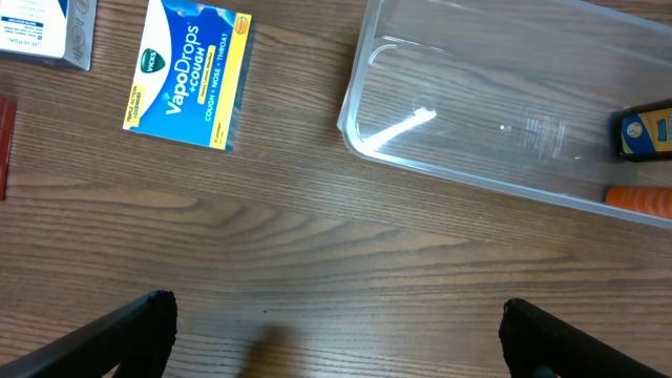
Q1. gripper has to go left to reach the container at 496,82?
A) No B) Yes
A1. A

Q2. if the hand moves 20 cm straight ahead, does it still fall short of the container at 496,82
A) No B) Yes
A2. B

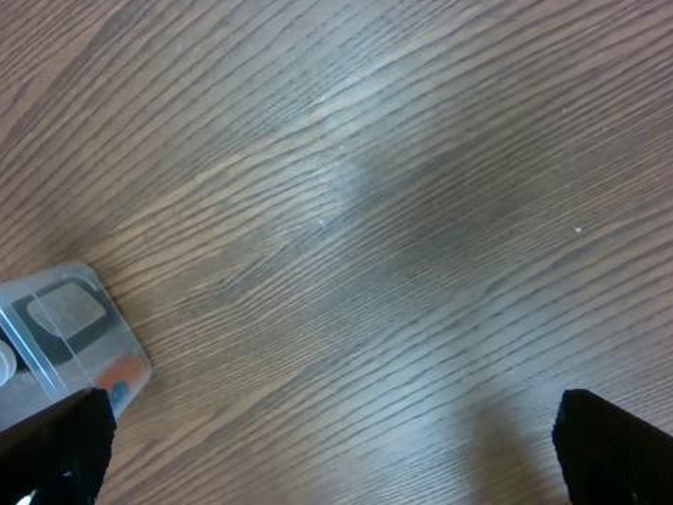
Q3. gripper has to go left to reach the container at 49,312?
A) No B) Yes
A3. B

Q4. if the hand moves 40 cm straight ahead, does it still fall short of the container
A) No B) Yes
A4. A

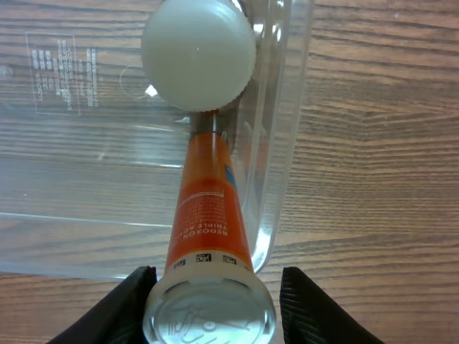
Q5. gripper has to go left to reach the container at 49,137?
A) No B) Yes
A5. B

Q6. if the hand moves 30 cm straight ahead, does it still fall short of the container at 49,137
A) Yes B) No
A6. B

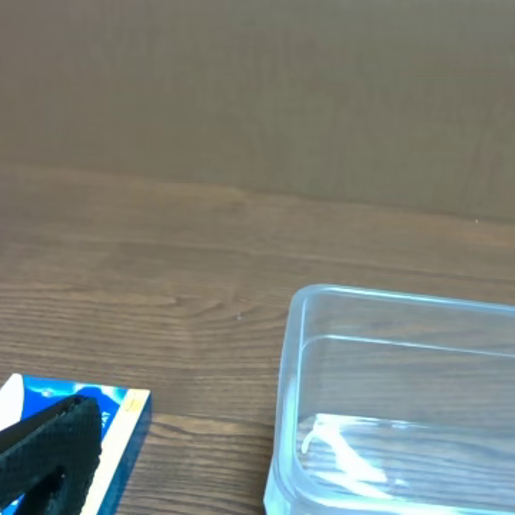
Q7. gripper has to go left to reach the container at 425,378?
A) Yes B) No
A7. B

Q8. if the hand moves 8 cm straight ahead, does it still fall short of the container at 425,378
A) Yes B) No
A8. A

